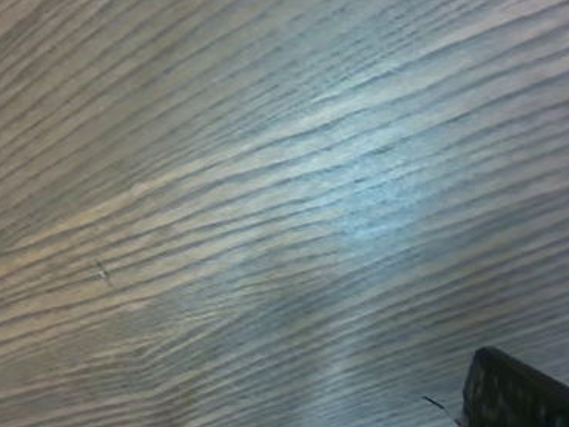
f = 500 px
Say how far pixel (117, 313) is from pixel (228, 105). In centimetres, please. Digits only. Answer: 11.4
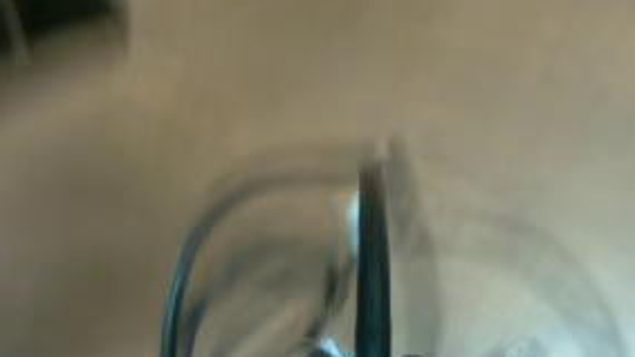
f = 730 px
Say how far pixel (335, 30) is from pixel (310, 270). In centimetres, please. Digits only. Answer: 15.2
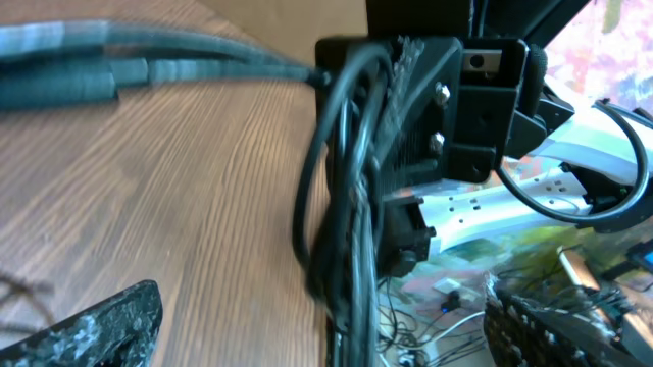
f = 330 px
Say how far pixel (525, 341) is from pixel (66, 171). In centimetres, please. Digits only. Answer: 45.5
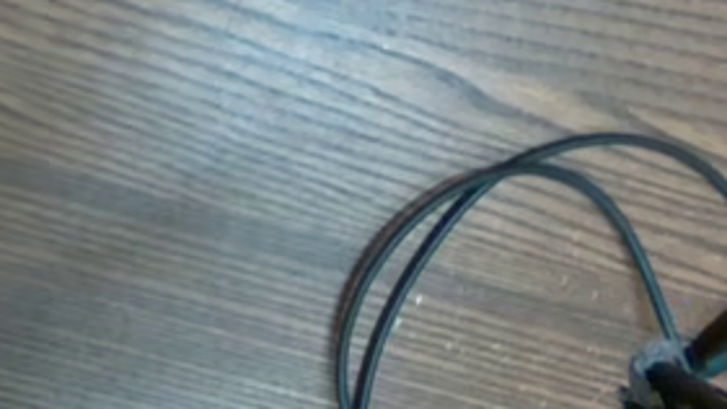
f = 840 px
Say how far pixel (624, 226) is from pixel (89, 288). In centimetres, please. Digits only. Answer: 18.9
